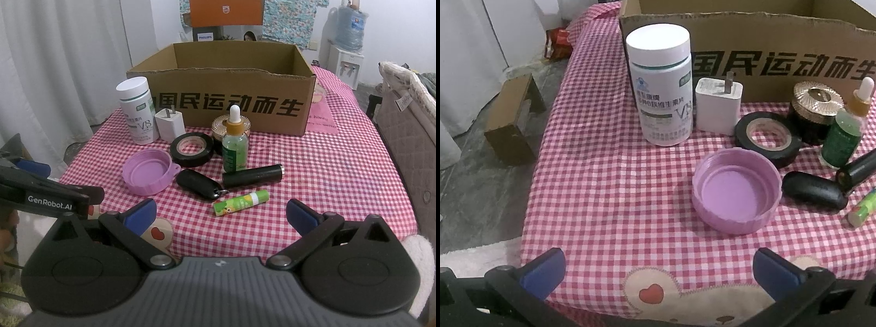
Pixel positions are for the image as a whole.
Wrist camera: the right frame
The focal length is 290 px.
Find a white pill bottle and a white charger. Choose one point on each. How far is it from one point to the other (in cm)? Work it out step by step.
White pill bottle: pixel (660, 88), depth ~ 22.7 cm
White charger: pixel (719, 104), depth ~ 25.8 cm
Offset across the image ~ 5.4 cm
Depth offset = 25.8 - 22.7 = 3.1 cm
Distance = sqrt(offset across the image**2 + depth offset**2) = sqrt(5.4**2 + 3.1**2) = 6.2 cm
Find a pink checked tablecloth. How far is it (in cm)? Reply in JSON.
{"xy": [598, 197], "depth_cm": 25.4}
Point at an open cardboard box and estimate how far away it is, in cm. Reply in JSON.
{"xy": [754, 34], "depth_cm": 24.0}
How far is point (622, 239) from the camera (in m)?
0.229
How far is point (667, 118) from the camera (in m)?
0.252
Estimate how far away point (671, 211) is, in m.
0.240
